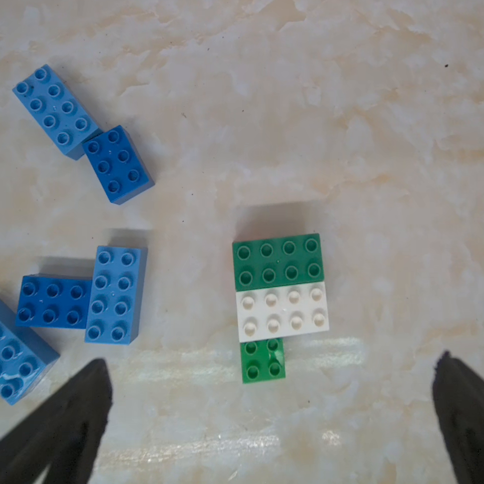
Question: So, the dark blue brick at x=117, y=165 or the green lego brick at x=280, y=261, which would you say is farther from the gripper's fingertips?
Answer: the dark blue brick

Question: In image coordinates, is the white lego brick at x=283, y=311 located right or left of the dark blue brick at x=117, y=165?
Answer: right

Question: gripper goes 60 mm forward, fingertips short of the white lego brick at x=283, y=311? Answer yes or no.
Answer: yes

